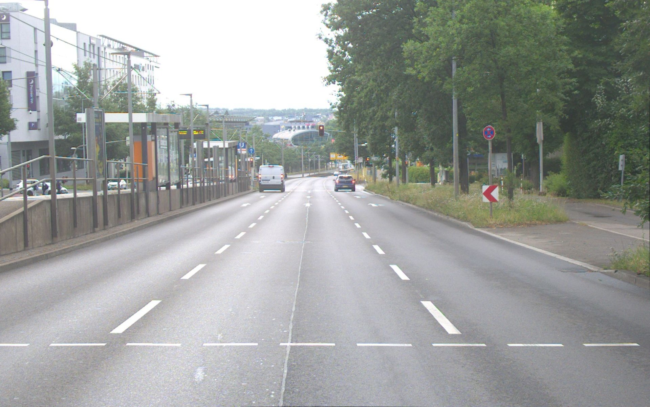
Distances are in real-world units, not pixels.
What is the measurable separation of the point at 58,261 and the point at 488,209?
17810 millimetres

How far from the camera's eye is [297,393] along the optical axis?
8.41 metres

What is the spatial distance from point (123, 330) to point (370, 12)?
33.8m

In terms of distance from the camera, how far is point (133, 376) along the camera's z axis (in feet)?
29.6

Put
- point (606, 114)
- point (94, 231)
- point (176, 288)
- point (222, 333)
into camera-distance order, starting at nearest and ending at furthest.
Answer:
point (222, 333), point (176, 288), point (94, 231), point (606, 114)

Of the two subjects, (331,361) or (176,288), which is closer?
(331,361)

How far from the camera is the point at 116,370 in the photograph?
30.4ft

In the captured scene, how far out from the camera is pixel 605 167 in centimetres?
4993

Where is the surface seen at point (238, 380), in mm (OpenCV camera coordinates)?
(-648, 1375, 8902)

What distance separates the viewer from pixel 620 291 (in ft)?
52.5

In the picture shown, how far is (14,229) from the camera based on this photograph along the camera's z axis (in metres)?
20.9

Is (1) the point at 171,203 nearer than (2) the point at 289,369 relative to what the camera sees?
No

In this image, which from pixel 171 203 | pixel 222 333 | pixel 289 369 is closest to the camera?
pixel 289 369

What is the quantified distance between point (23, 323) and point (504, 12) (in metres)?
25.3

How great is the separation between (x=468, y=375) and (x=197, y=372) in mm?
2159

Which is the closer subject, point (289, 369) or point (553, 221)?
point (289, 369)

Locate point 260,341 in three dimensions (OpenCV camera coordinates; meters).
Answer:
(-0.59, 1.35, 11.05)

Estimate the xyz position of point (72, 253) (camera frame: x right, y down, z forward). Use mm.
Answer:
(-4958, 1058, 23021)

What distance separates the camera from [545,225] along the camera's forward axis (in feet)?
114

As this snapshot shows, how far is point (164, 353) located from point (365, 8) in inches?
1362

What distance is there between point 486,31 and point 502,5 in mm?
1001

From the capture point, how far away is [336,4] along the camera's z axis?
4683cm

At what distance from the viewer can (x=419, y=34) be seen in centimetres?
4427
